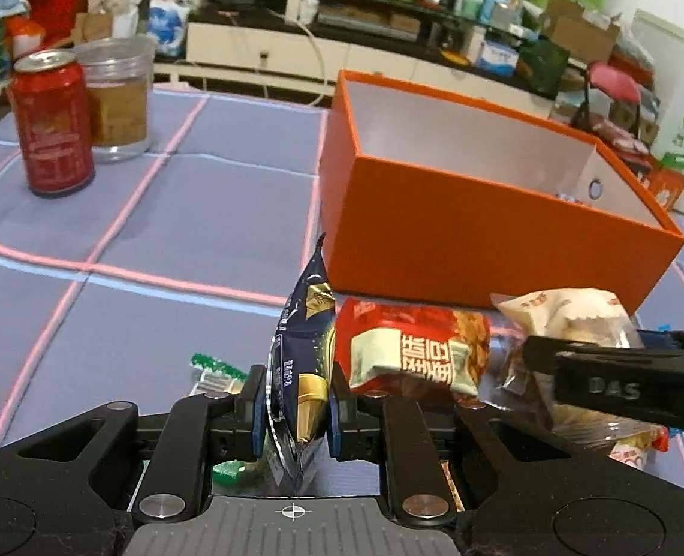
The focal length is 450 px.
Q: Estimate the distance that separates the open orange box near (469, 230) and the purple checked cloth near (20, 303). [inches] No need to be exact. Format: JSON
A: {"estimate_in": 12}
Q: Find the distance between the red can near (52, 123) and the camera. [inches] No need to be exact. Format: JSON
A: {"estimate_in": 11}
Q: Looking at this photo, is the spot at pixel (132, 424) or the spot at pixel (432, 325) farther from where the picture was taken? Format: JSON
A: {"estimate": "spot at pixel (432, 325)"}
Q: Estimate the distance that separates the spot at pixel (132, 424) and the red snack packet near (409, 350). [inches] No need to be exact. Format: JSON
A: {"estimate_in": 7}
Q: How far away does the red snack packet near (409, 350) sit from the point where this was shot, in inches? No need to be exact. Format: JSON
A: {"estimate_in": 9}
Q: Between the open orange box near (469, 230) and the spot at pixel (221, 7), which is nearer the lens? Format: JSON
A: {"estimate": "open orange box near (469, 230)"}
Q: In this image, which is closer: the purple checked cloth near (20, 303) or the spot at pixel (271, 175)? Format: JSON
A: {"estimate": "purple checked cloth near (20, 303)"}
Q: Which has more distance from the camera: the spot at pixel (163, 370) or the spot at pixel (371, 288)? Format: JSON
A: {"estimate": "spot at pixel (371, 288)"}
